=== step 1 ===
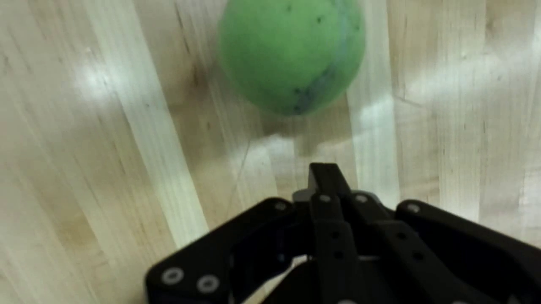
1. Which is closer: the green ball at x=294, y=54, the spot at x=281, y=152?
The green ball at x=294, y=54.
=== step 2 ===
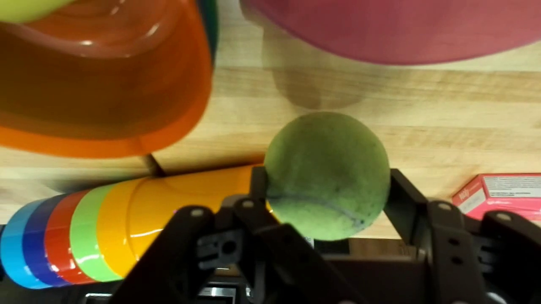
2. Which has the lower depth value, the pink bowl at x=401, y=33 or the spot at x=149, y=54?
The pink bowl at x=401, y=33.
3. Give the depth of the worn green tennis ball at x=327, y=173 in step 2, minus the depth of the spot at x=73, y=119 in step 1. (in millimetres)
-52 millimeters.
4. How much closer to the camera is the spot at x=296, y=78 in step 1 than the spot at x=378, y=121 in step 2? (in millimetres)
87 millimeters.
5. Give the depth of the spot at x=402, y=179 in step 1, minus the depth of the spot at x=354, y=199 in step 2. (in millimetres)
65 millimeters.
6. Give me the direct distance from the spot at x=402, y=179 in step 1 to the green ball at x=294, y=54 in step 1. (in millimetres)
Approximately 134 millimeters.
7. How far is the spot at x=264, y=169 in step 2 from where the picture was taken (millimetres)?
Approximately 154 millimeters.
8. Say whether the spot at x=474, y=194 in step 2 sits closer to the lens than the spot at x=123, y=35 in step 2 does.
No.
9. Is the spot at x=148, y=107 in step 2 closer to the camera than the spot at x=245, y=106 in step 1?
Yes.
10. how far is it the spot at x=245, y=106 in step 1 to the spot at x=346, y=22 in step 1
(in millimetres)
Approximately 89 millimeters.
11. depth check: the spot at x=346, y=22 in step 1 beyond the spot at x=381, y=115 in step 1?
No.
